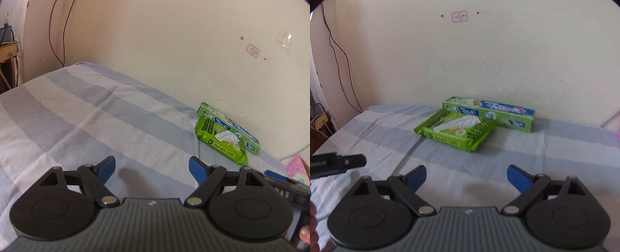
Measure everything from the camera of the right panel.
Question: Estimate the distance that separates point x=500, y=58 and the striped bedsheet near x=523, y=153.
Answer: about 0.179 metres

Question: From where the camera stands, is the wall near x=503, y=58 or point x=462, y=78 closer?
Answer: the wall near x=503, y=58

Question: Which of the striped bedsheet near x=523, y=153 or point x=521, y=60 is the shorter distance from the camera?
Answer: the striped bedsheet near x=523, y=153

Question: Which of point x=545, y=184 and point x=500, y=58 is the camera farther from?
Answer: point x=500, y=58

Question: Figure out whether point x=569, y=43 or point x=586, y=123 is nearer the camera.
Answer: point x=569, y=43

